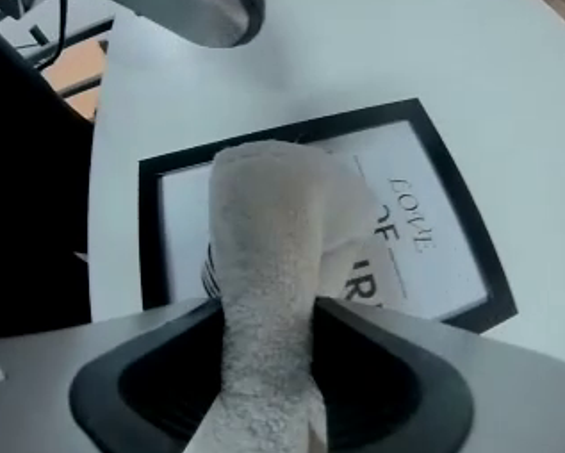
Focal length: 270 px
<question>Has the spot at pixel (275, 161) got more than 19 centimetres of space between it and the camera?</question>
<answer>no</answer>
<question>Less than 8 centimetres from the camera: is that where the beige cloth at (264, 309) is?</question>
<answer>no</answer>
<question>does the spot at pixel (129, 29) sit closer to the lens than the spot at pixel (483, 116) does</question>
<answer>no</answer>
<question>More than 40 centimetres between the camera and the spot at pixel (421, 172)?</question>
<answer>no</answer>
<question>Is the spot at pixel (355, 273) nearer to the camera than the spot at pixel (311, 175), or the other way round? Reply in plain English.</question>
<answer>Should be the spot at pixel (311, 175).</answer>
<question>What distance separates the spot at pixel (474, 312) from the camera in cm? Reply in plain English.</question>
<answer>Looks like 14.1 centimetres.</answer>
